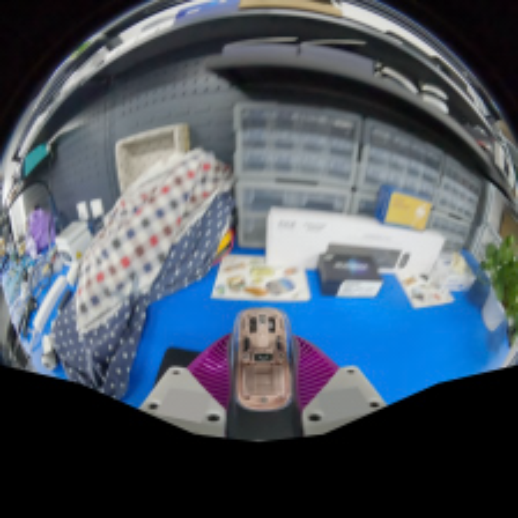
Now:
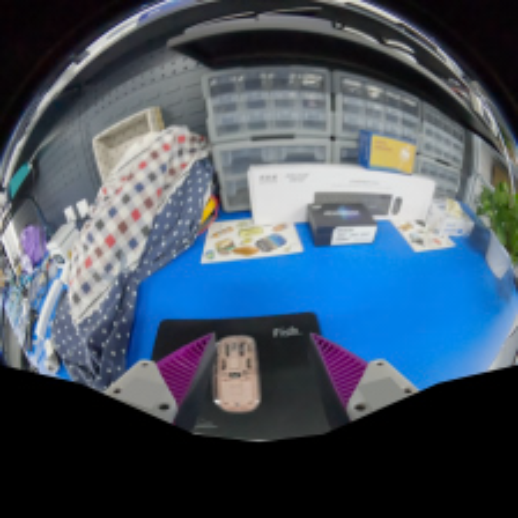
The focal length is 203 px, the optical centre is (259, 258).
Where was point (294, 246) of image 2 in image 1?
[302, 293]
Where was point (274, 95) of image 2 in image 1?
[303, 138]
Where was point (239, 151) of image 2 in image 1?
[262, 190]
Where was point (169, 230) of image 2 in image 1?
[185, 259]
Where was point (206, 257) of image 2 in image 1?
[217, 292]
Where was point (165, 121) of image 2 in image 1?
[191, 141]
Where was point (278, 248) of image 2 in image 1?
[287, 293]
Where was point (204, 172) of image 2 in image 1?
[225, 205]
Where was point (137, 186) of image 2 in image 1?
[158, 211]
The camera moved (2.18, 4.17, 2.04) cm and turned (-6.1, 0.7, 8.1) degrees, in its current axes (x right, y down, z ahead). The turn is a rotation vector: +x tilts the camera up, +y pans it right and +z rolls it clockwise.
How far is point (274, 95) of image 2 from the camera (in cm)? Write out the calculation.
In image 1: (303, 138)
Lens distortion: too large to triangulate
Depth by eye ≈ 33.7 cm
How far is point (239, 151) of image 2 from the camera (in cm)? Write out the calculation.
In image 1: (262, 190)
Lens distortion: too large to triangulate
Depth by eye ≈ 42.7 cm
